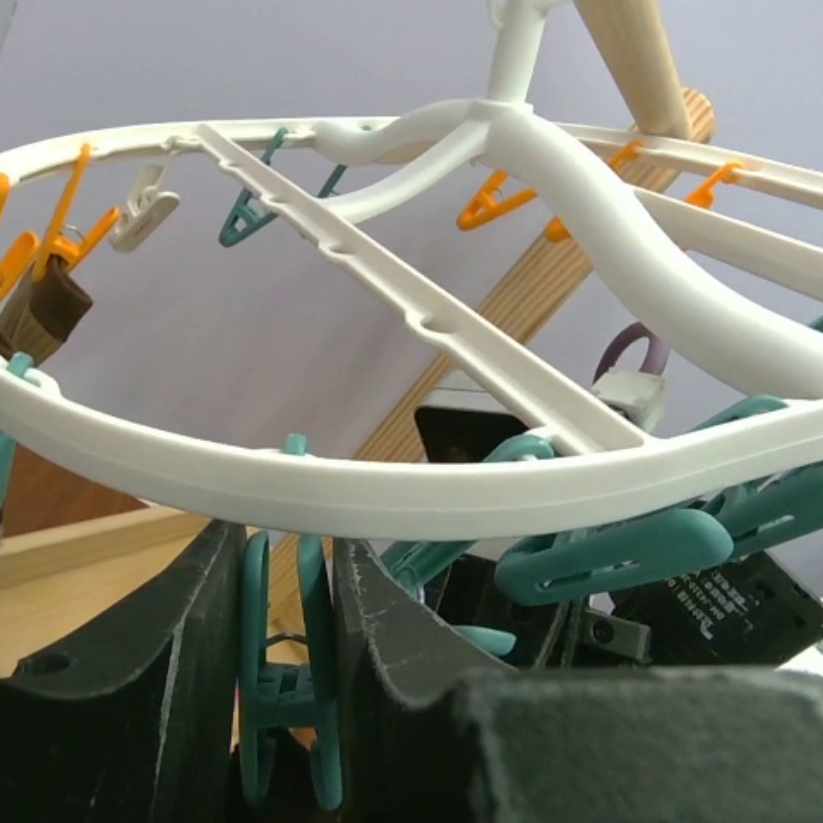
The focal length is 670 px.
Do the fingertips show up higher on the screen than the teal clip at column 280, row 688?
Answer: Yes.
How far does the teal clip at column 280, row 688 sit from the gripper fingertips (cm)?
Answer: 3.6 cm.
